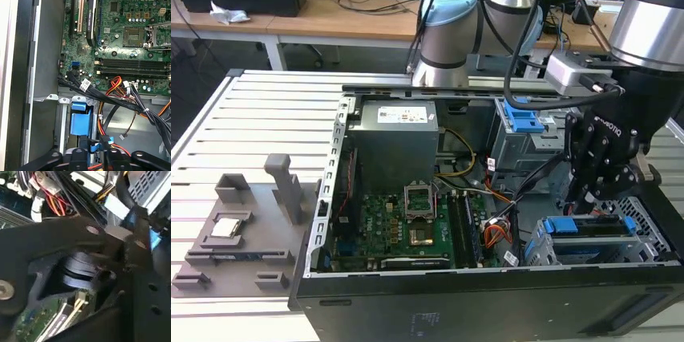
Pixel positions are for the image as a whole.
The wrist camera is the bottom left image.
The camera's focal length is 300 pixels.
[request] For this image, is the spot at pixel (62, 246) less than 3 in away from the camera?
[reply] No
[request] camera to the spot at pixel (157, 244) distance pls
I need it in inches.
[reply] 5.6 in
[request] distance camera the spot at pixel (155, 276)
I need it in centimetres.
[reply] 9.4 cm
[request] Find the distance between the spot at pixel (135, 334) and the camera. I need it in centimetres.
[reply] 6.9 cm
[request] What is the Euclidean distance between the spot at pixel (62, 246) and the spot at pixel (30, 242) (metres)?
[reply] 0.010 m
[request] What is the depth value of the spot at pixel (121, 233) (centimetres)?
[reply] 12.3 cm
